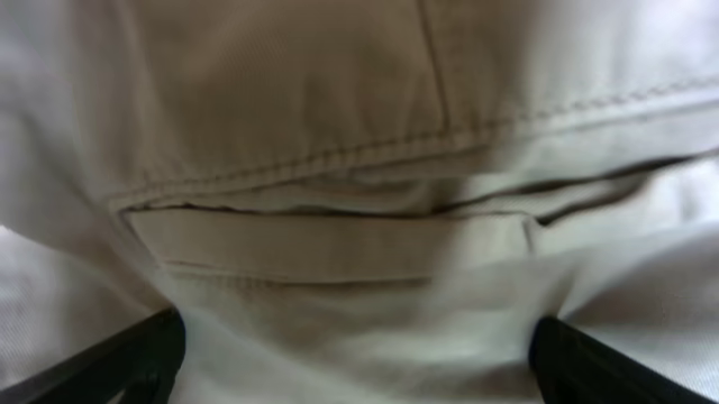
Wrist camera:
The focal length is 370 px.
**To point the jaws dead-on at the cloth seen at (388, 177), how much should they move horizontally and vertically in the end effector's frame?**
Right: 0.7cm, up: 4.3cm.

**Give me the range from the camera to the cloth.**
7.8cm.

